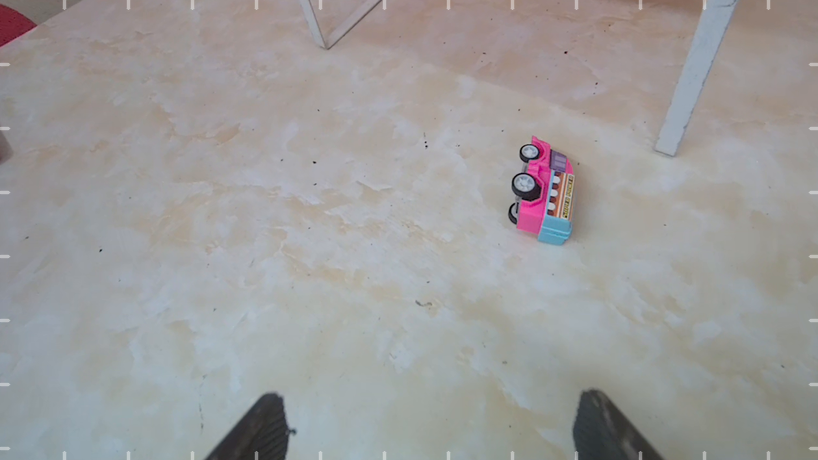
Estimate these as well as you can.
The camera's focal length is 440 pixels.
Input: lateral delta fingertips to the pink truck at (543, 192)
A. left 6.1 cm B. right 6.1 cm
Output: B
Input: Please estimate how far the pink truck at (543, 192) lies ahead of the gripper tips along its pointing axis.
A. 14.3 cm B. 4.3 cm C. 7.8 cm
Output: A
